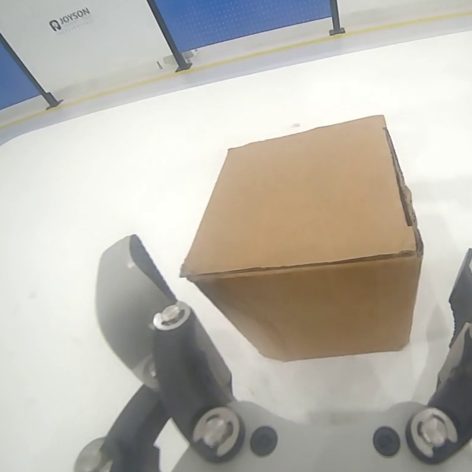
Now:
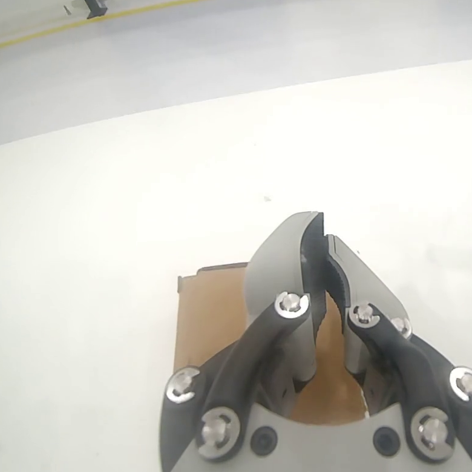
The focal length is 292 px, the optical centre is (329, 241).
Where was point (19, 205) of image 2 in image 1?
[99, 144]
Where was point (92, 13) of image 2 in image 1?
[180, 67]
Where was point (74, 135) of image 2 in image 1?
[150, 102]
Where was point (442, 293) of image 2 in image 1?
[460, 179]
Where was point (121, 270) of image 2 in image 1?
[167, 176]
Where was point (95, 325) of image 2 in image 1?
[137, 210]
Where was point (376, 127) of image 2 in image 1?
[403, 74]
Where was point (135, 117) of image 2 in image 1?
[198, 88]
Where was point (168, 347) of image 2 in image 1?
[193, 222]
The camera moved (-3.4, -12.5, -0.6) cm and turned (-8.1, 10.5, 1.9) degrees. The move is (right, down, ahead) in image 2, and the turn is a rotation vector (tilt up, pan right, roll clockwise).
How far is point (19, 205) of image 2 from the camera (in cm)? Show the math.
Same point in image 1: (99, 144)
Lens distortion: too large to triangulate
Estimated depth ≈ 29.5 cm
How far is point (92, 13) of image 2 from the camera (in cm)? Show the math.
Same point in image 1: (180, 67)
Lens distortion: too large to triangulate
Estimated depth ≈ 215.2 cm
